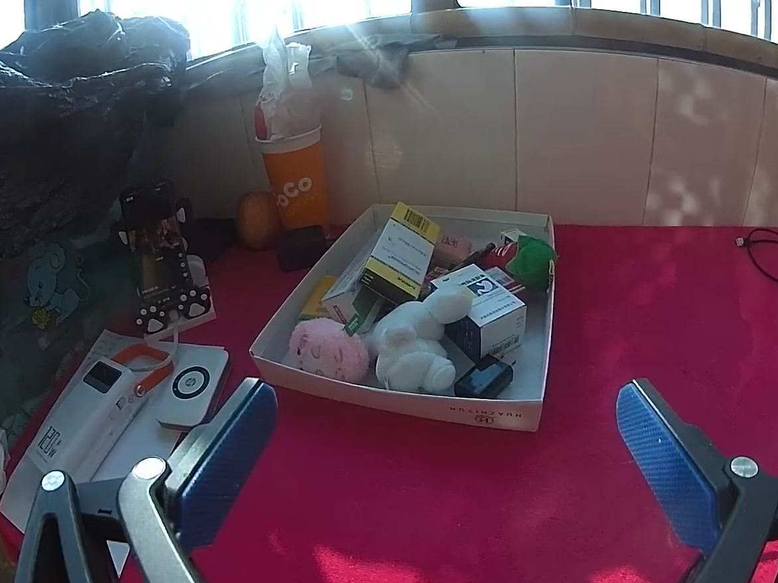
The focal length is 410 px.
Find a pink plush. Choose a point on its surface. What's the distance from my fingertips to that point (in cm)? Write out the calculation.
Where the fingertips would meet: pixel (445, 365), depth ~ 13.1 cm
Pink plush: pixel (329, 352), depth ~ 30.9 cm
Ahead = object depth - fingertip depth = 30.9 - 13.1 = 17.8 cm
Right of the fingertips ~ -9.2 cm
Down from the fingertips ~ 3.9 cm
Total distance = sqrt(ahead**2 + right**2 + down**2) = sqrt(17.8**2 + (-9.2)**2 + 3.9**2) = 20.4 cm
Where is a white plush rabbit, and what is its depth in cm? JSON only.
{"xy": [415, 342], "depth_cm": 31.2}
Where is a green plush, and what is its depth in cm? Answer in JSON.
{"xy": [531, 256], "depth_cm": 39.1}
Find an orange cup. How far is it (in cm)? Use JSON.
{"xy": [296, 190], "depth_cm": 49.3}
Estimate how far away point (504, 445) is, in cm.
28.6
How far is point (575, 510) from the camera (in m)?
0.231
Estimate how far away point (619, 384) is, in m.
0.325
